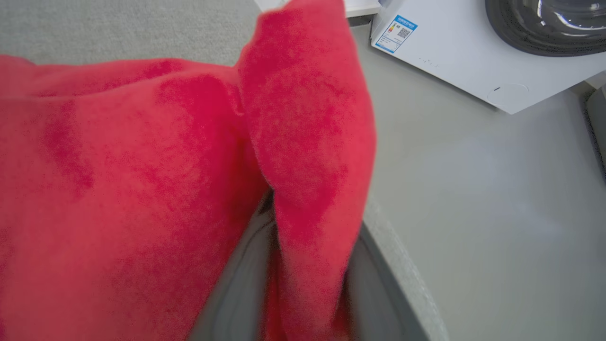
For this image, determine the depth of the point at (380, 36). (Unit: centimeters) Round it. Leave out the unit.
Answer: 64
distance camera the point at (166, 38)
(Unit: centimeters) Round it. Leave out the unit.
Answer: 15
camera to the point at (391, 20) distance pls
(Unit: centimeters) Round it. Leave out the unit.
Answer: 64
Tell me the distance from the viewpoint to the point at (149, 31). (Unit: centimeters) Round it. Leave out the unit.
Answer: 14
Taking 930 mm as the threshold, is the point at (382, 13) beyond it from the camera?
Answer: no
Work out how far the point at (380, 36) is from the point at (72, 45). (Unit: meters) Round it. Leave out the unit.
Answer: 0.69
